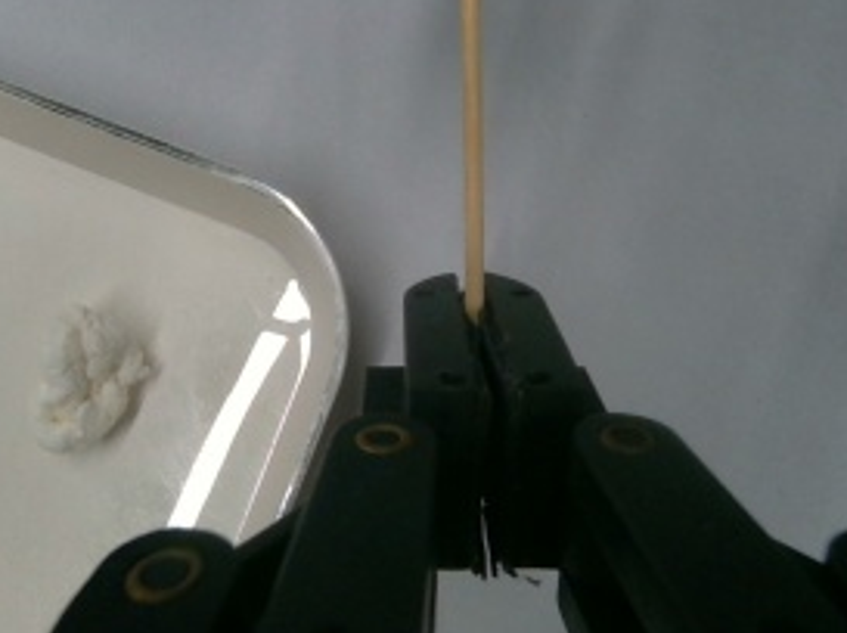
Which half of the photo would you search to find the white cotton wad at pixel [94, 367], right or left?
Left.
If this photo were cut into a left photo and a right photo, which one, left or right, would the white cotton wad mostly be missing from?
Right.
